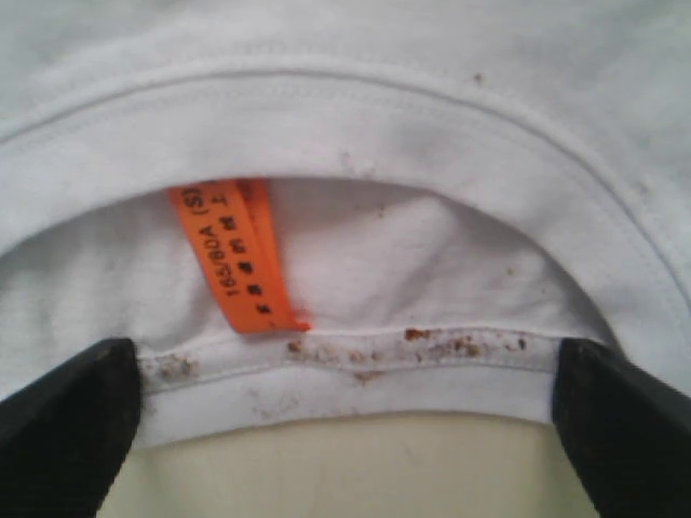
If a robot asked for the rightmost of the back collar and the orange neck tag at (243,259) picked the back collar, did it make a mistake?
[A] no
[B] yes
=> [A] no
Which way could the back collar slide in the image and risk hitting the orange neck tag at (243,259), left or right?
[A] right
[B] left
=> [B] left
